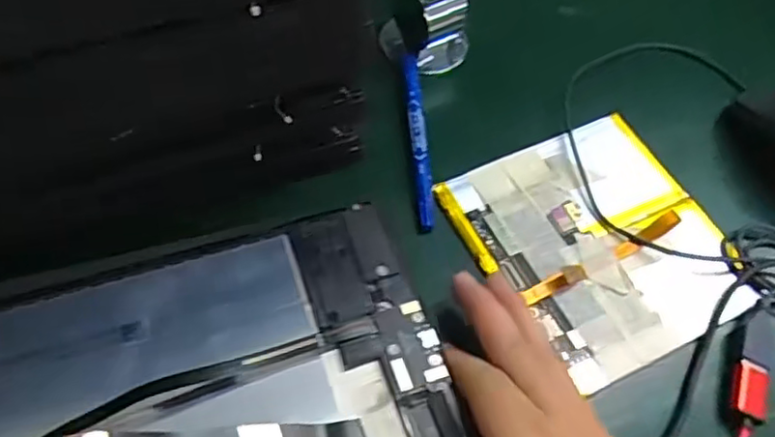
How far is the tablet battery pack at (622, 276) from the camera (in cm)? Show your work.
Opposite edges: (512, 153), (674, 349)
Real size parallel to the image plane ≈ 13.3 cm
Apparent size = √((674 - 512)² + (349 - 153)²) = 254 px
Focal length ≈ 640 px
Distance from the camera = focal length · real size / apparent size = 640 · 13.3 / 254 = 33.5 cm
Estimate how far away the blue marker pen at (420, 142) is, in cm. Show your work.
Opposite edges: (409, 53), (428, 232)
Real size parallel to the image plane ≈ 10.0 cm
Apparent size = √((428 - 409)² + (232 - 53)²) = 180 px
Distance from the camera = focal length · real size / apparent size = 640 · 10.0 / 180 = 35.6 cm
